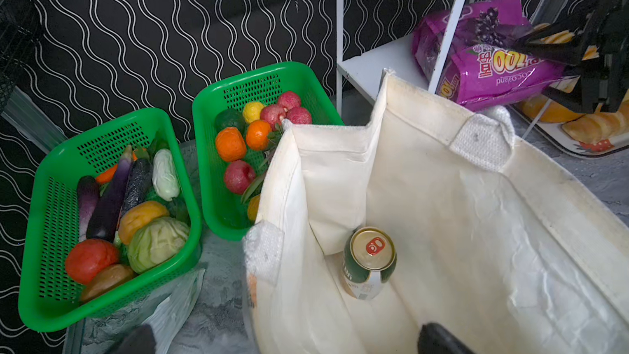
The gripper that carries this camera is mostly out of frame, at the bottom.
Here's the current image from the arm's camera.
forward distance from the gripper tips along the tool axis to the thin white plastic bag at (169,319) (centimeters) ... 23
forward distance from the gripper tips along the tool axis to the green can at (368,261) (centimeters) ... 20
the thin white plastic bag at (169,319) side relative to gripper (left/right) ... left
the green can at (368,261) left/right from fingers (centimeters) ... right: 10
